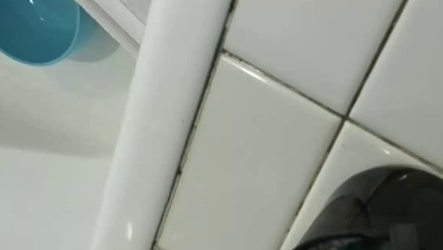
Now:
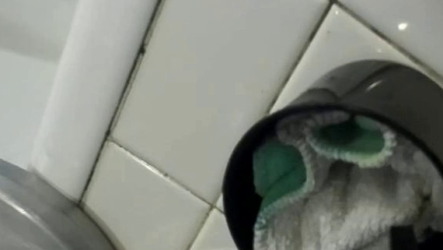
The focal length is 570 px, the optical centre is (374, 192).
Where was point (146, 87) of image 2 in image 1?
[185, 202]
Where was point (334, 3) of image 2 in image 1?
[346, 120]
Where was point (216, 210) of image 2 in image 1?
out of view
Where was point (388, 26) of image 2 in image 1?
[396, 135]
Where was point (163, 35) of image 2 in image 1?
[197, 158]
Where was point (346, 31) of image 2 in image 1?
[359, 142]
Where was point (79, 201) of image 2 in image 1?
out of view
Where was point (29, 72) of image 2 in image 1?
[71, 170]
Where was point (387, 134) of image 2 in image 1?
out of view
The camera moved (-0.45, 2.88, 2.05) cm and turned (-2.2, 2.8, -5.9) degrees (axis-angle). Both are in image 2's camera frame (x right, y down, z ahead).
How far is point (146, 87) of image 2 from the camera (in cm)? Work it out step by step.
Same point in image 1: (185, 202)
Lens distortion: small
Without the rotation = (185, 202) rotated by (2.2, -2.8, 5.9) degrees = (155, 159)
Shift in y = 159 - 87 = 72 px
Pixels from centre = 159 - 192 = -33 px
Depth = (focal length × move down - pixels from centre × move ahead) / shift = (570 × 2.88 - (-33) × 2.05) / 72 = (1641.6 - (-67.65)) / 72 = 1709.25 / 72 = 23.7 cm
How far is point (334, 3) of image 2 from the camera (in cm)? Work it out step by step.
Same point in image 1: (346, 120)
Lens distortion: small
Without the rotation = (346, 120) rotated by (2.2, -2.8, 5.9) degrees = (327, 93)
Shift in y = 93 - 3 = 90 px
Pixels from centre = 93 - 192 = -99 px
Depth = (focal length × move down - pixels from centre × move ahead) / shift = (570 × 2.88 - (-99) × 2.05) / 90 = (1641.6 - (-202.95)) / 90 = 1844.55 / 90 = 20.5 cm
